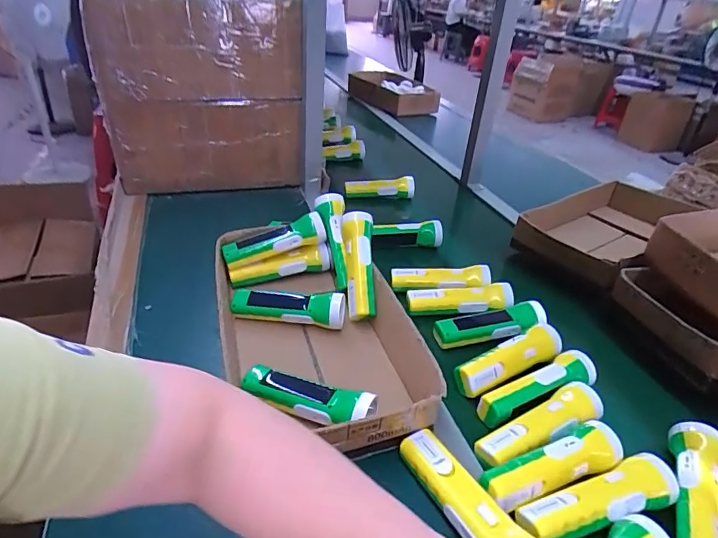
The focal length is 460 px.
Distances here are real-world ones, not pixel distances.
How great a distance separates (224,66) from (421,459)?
0.874 meters

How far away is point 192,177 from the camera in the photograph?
104.8 centimetres

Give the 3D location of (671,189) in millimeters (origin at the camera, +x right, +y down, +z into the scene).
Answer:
(843, -216, 1235)

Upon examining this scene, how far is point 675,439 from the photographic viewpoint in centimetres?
53.5

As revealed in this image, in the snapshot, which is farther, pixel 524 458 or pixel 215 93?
pixel 215 93

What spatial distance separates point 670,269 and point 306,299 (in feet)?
1.920

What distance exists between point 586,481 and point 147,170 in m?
0.993

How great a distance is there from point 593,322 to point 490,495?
46.3 centimetres

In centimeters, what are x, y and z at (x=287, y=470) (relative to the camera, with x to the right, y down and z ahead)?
(-4.9, 13.9, 31.6)

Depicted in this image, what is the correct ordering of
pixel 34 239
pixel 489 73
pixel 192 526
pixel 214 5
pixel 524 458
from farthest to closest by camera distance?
pixel 34 239
pixel 489 73
pixel 214 5
pixel 524 458
pixel 192 526

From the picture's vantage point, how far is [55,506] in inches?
9.71

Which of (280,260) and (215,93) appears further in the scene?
(215,93)

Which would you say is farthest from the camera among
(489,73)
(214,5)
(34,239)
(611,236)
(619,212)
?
(34,239)

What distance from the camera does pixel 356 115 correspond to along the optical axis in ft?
6.996

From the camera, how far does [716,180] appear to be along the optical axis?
1.150m

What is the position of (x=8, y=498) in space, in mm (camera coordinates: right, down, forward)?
(-172, 113, 225)

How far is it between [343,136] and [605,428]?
112.6 cm

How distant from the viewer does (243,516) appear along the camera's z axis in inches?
12.53

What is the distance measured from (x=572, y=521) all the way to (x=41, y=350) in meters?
0.463

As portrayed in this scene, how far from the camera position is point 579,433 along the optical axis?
51.2cm

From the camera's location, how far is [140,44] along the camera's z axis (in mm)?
916

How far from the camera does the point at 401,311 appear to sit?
0.623m

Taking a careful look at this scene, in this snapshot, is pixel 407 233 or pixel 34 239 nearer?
pixel 407 233
